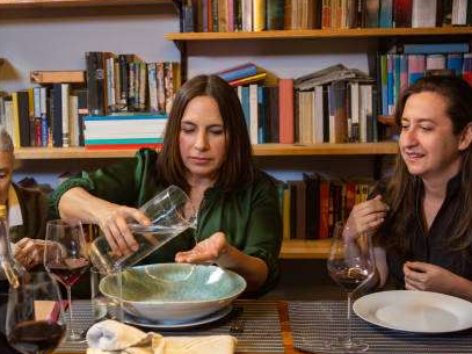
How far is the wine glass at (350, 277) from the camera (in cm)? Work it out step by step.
Endpoints: (344, 225), (344, 350)
Real span ≈ 24.0 cm
Span in pixels = 350 − 225 = 125 px
Focal length ≈ 620 px
Depth = focal length × real span / span in pixels = 620 × 24.0 / 125 = 119.0 cm
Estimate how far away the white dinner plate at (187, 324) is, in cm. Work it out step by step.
Endpoints: (123, 321), (231, 313)
Real span ≈ 22.0 cm
Span in pixels = √((231 − 123)² + (321 − 313)²) = 108 px
Depth = focal length × real span / span in pixels = 620 × 22.0 / 108 = 126.3 cm
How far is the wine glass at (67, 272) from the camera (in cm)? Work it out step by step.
Endpoints: (68, 222), (68, 337)
Real span ≈ 22.5 cm
Span in pixels = 337 − 222 = 115 px
Depth = focal length × real span / span in pixels = 620 × 22.5 / 115 = 121.3 cm
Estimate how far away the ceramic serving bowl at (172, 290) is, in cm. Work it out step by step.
Endpoints: (98, 287), (246, 287)
Real span ≈ 34.6 cm
Span in pixels = 246 − 98 = 148 px
Depth = focal length × real span / span in pixels = 620 × 34.6 / 148 = 144.9 cm
